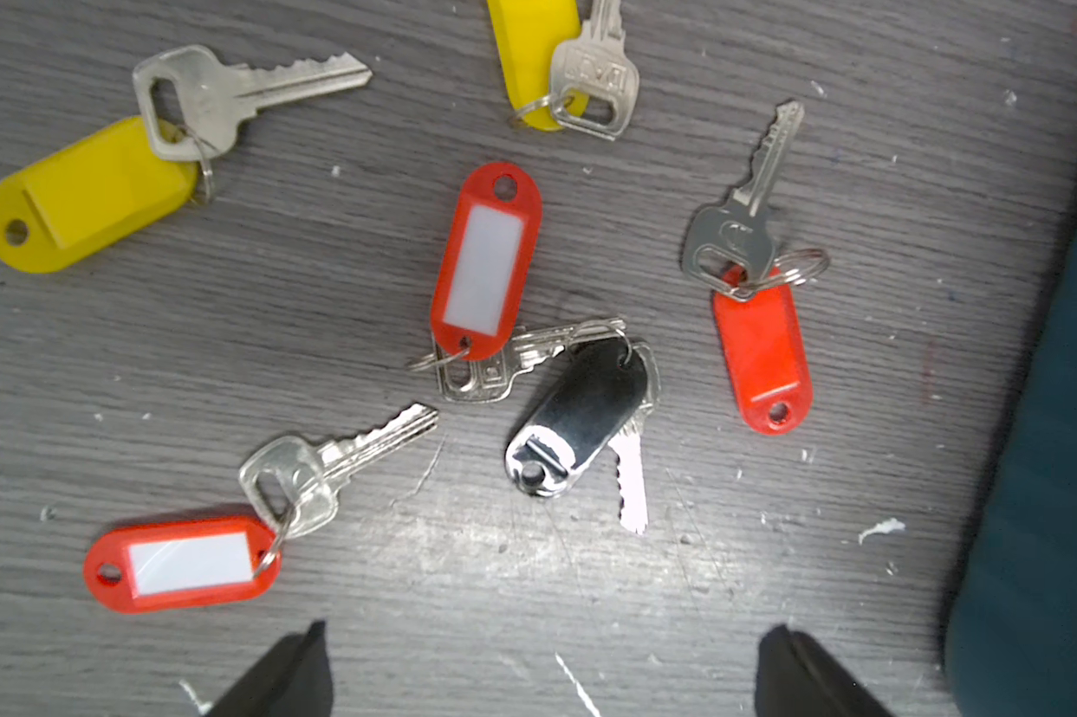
line length the red-tagged key near <496, 221> to the silver key near <225, 94>: 3 in
the red-tagged key near <496, 221> depth from viewpoint: 6 in
